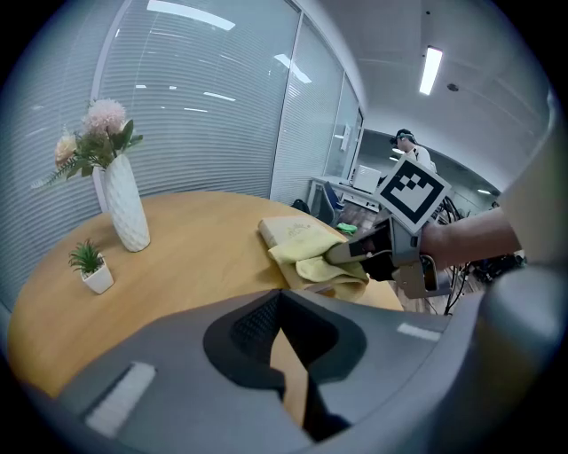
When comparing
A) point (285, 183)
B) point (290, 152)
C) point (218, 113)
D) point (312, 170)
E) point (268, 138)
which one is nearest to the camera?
point (218, 113)

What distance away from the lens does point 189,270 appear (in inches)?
8.37

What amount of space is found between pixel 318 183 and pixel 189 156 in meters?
1.448

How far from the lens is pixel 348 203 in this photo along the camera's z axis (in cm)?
370.9

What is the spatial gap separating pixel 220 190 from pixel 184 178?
23.4 cm

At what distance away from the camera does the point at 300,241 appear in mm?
231

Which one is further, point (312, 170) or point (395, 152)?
point (395, 152)

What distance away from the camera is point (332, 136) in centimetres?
163.0

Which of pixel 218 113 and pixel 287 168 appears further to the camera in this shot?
pixel 287 168

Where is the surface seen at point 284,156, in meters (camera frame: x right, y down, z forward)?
(0.027, -0.611, 1.089)

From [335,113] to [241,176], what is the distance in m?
1.709

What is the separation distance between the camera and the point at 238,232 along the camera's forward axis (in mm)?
347

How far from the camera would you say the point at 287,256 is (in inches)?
8.25

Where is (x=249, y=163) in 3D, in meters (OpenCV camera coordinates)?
(-0.217, -0.433, 0.860)

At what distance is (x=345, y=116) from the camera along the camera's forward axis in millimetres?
1735

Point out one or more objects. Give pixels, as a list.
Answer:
- vase [124,207]

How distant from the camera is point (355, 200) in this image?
357.3cm

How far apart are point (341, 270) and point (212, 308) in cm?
19.1
